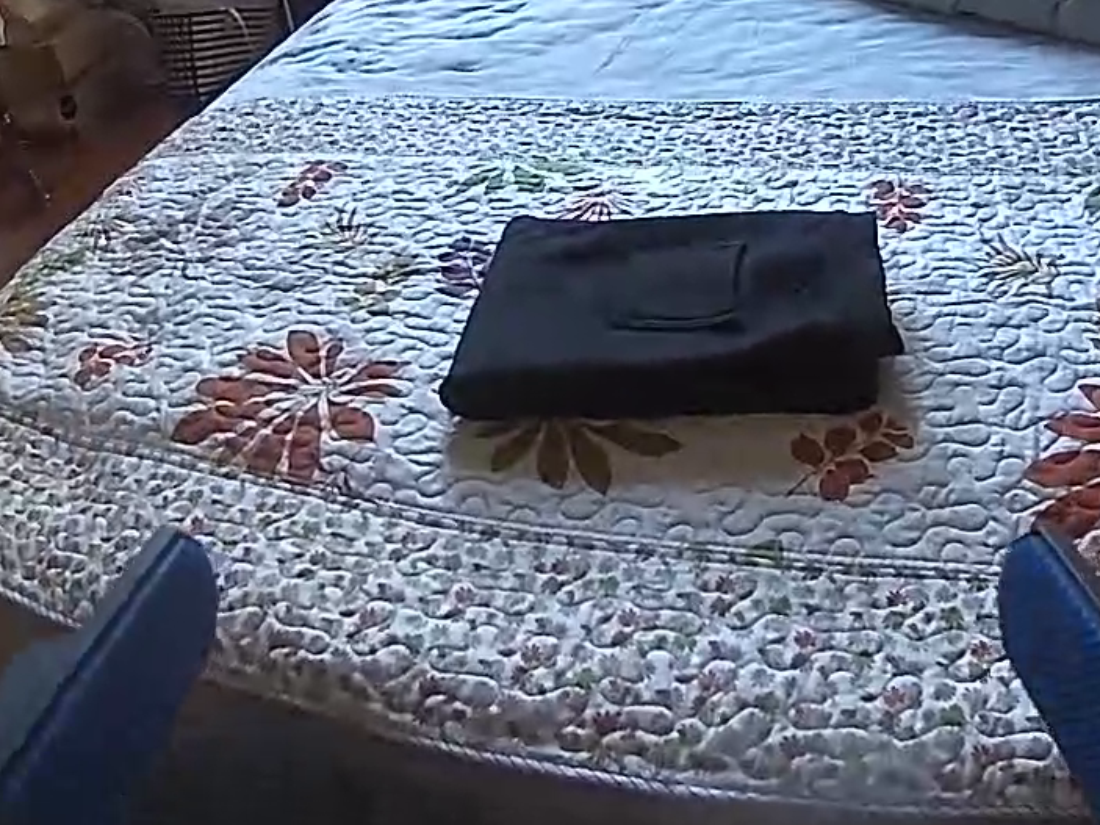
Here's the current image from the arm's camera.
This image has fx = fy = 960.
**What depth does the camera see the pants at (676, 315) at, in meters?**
I'd estimate 0.683 m.

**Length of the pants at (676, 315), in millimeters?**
306 mm.

